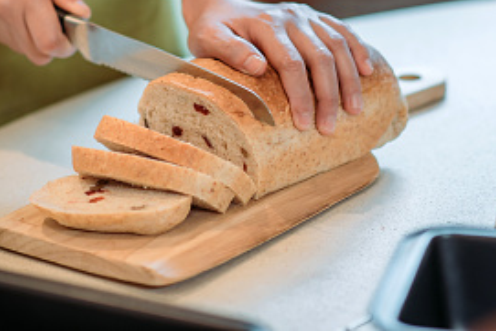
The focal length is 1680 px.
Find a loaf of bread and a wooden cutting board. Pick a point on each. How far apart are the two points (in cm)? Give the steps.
Loaf of bread: at (266, 141), depth ≈ 113.5 cm
Wooden cutting board: at (200, 224), depth ≈ 109.8 cm
Offset across the image ≈ 6.7 cm
Depth offset = 113.5 - 109.8 = 3.7 cm
Total distance = sqrt(offset across the image^2 + depth offset^2) = sqrt(6.7^2 + 3.7^2) = 7.7 cm
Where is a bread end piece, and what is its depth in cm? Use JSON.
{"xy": [110, 205], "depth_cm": 109.7}
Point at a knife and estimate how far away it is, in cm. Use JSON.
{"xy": [147, 59], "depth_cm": 119.3}
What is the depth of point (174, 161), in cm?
111.2
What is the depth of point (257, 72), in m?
1.161
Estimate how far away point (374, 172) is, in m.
1.177
